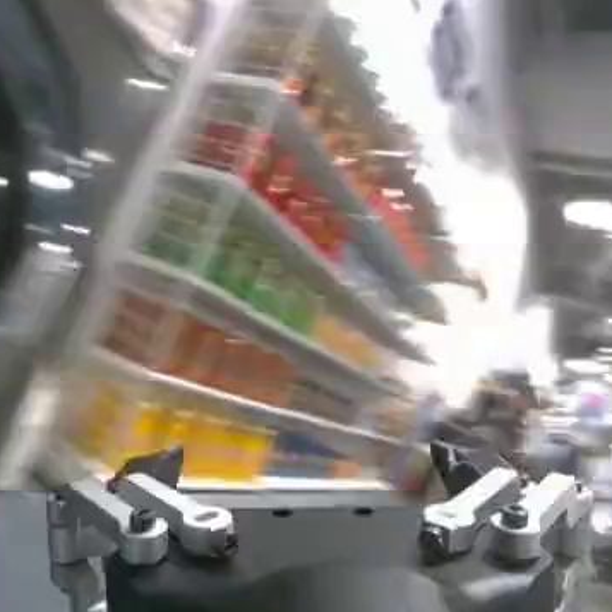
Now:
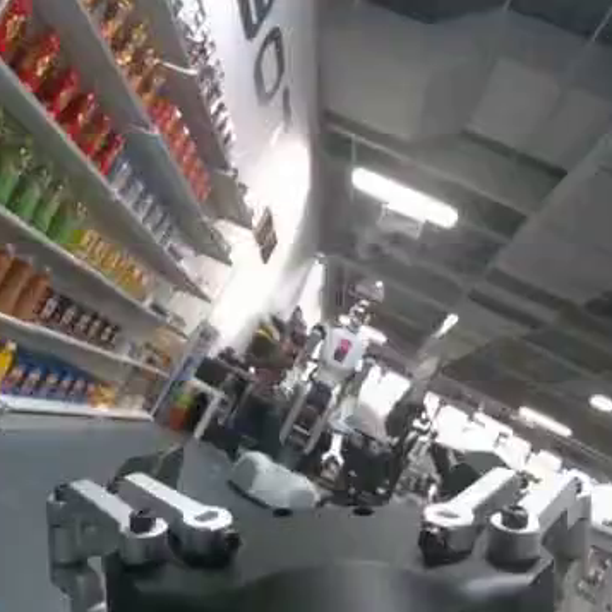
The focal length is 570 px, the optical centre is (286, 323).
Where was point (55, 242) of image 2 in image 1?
[299, 334]
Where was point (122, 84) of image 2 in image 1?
[342, 182]
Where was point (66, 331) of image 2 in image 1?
[310, 412]
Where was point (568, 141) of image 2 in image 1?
out of view
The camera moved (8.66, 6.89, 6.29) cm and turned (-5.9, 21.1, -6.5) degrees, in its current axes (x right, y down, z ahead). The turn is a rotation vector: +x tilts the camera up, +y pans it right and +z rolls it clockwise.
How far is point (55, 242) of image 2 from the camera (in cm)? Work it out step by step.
Match in image 1: (299, 334)
Lens distortion: small
Corrected for the turn = (299, 334) rotated by (5.9, -21.1, 6.5) degrees = (83, 262)
Shift in x = 83 - 55 = 28 px
Pixels from centre = 83 - 286 = -203 px
Depth = (focal length × move right - pixels from centre × move ahead) / shift = (570 × 8.66 - (-203) × 6.29) / 28 = (4936.2 - (-1276.87)) / 28 = 6213.07 / 28 = 221.9 cm
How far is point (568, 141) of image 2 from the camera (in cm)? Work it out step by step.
Match in image 1: out of view, so can't triangulate
Estimated depth ≈ 441.6 cm
